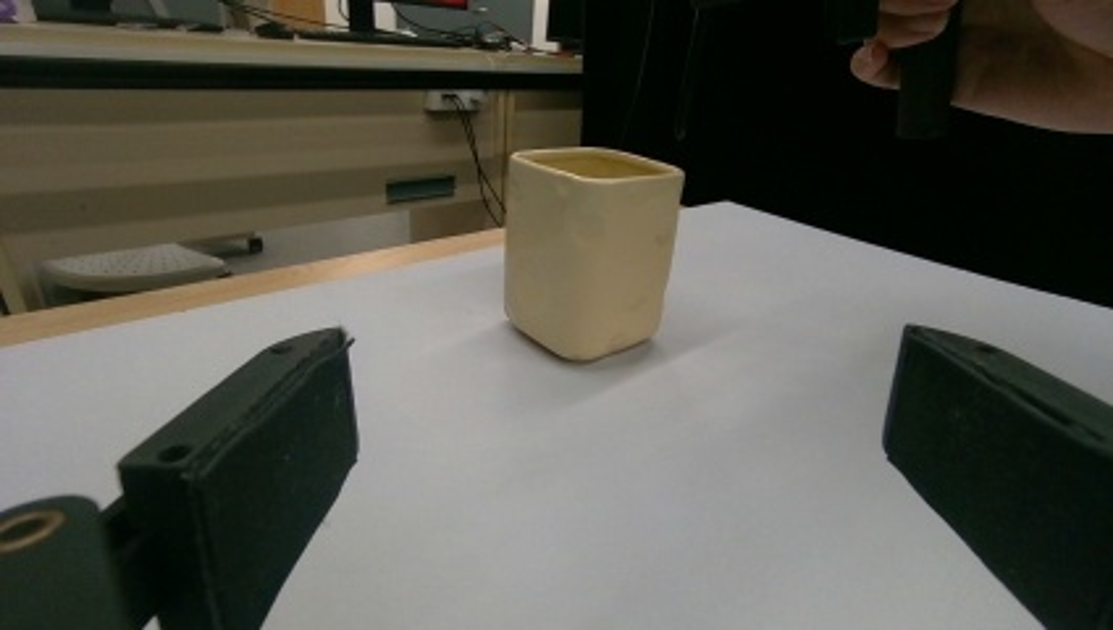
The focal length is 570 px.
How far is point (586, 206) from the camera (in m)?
0.287
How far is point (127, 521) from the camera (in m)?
0.057
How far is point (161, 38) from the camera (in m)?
1.073
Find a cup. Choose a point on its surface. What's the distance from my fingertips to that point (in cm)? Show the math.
Where the fingertips would meet: at (605, 353), depth ~ 11.4 cm
Cup: at (594, 250), depth ~ 29.7 cm
Forward = object depth - fingertip depth = 29.7 - 11.4 = 18.3 cm
Right of the fingertips ~ 1.0 cm
Down from the fingertips ~ -4.1 cm
Straight-line distance = sqrt(forward**2 + right**2 + down**2) = sqrt(18.3**2 + 1.0**2 + (-4.1)**2) = 18.8 cm
